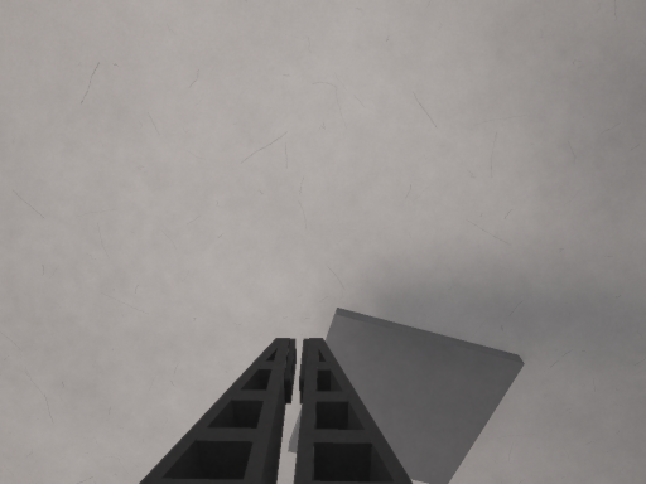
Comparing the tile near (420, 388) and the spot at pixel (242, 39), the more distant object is the tile near (420, 388).
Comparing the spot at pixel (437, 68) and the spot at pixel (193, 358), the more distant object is the spot at pixel (193, 358).
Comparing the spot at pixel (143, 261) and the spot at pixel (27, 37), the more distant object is the spot at pixel (143, 261).
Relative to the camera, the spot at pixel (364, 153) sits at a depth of 16.4 cm.
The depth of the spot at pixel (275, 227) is 17.9 cm.
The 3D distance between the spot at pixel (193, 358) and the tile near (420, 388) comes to 12.9 cm.
